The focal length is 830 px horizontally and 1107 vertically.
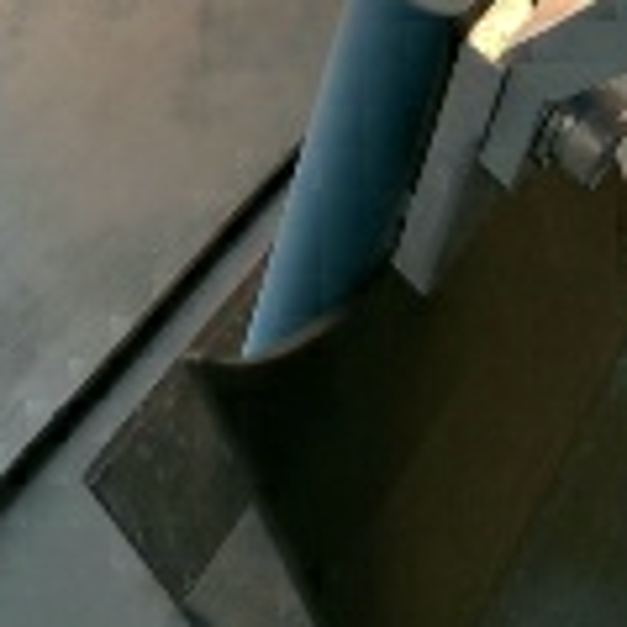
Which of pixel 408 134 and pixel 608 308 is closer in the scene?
pixel 408 134

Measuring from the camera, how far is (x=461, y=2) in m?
0.113

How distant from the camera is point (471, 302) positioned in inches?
7.22

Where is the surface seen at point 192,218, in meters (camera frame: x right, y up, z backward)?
(-0.061, 0.036, -0.409)

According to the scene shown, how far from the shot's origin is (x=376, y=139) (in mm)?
135

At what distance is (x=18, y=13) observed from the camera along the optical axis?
0.460 meters

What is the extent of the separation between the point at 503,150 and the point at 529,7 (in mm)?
14

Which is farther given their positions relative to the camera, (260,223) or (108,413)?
(260,223)

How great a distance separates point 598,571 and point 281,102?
30.6cm

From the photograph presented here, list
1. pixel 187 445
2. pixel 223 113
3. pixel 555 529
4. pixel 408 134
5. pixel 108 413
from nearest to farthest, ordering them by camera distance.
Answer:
pixel 408 134
pixel 555 529
pixel 187 445
pixel 108 413
pixel 223 113

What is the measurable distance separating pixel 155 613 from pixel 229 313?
0.233ft

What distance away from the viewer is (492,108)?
10.9 cm

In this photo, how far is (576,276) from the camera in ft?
0.680

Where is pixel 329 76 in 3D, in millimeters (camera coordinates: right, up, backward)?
(3, 30, -137)

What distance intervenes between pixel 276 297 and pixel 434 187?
0.206 ft

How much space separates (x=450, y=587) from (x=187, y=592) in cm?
8.0

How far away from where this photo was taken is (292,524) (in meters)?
0.155

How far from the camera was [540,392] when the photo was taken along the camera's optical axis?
0.650ft

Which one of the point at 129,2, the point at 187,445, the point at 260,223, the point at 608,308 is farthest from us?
the point at 129,2

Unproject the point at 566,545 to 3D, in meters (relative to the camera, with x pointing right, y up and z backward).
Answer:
(0.052, -0.036, -0.188)

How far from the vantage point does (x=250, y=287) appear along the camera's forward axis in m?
0.269

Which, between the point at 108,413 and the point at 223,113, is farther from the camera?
the point at 223,113

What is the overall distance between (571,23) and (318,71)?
37.6 centimetres
